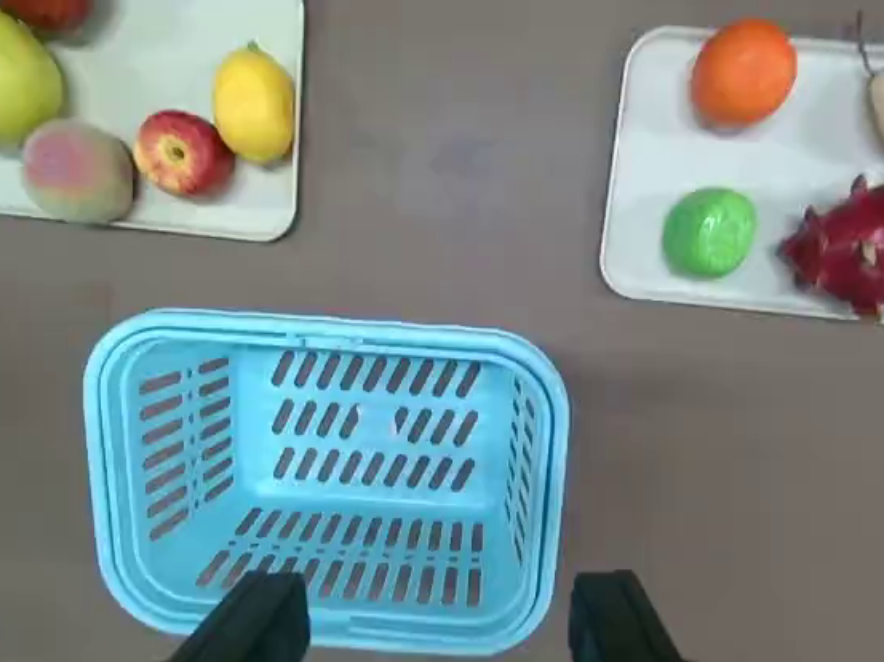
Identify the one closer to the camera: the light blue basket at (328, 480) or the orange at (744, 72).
the orange
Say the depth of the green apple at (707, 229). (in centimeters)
47.8 centimeters
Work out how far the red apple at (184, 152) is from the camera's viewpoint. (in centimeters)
48.8 centimeters
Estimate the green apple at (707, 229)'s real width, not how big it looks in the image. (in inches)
2.9 inches
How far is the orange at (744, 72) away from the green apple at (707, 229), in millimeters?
113 millimeters
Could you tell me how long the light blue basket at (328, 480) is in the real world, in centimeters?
32.3 centimeters
